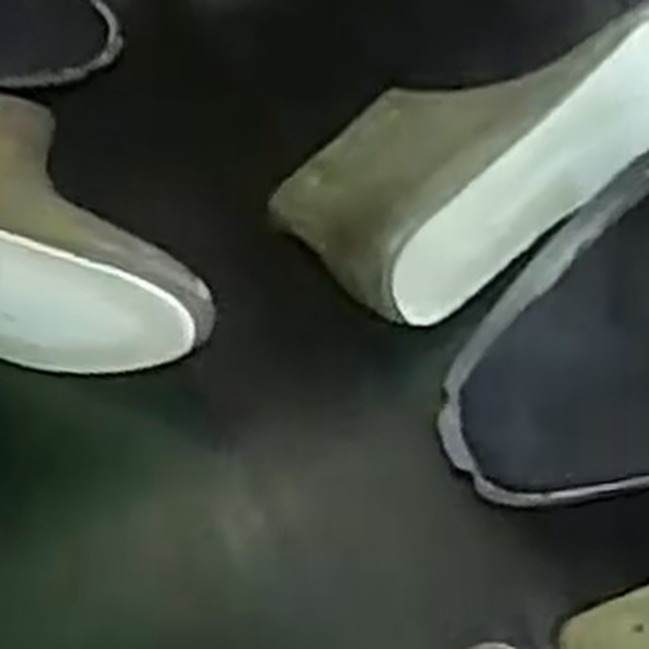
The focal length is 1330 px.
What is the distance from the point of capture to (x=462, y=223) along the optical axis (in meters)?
0.70

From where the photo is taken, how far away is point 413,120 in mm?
764

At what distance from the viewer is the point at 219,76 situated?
3.524ft

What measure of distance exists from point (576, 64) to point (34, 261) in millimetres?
291

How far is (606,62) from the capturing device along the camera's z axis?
2.301ft

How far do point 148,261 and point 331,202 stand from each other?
0.11 metres

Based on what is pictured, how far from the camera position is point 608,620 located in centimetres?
57.7

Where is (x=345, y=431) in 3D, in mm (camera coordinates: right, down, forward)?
(11, 58, 731)

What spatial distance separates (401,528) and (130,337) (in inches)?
6.91

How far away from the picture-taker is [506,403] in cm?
70.0

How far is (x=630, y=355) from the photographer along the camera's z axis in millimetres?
682

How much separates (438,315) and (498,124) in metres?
0.11

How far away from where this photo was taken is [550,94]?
70.7 cm

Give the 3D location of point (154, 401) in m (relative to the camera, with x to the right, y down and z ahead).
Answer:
(-0.094, 0.044, 0.769)

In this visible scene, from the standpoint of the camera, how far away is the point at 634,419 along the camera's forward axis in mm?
669

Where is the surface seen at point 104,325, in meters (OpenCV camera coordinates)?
(-0.108, 0.002, 0.690)

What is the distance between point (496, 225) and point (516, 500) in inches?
5.92

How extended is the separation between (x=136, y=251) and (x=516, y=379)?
203 millimetres
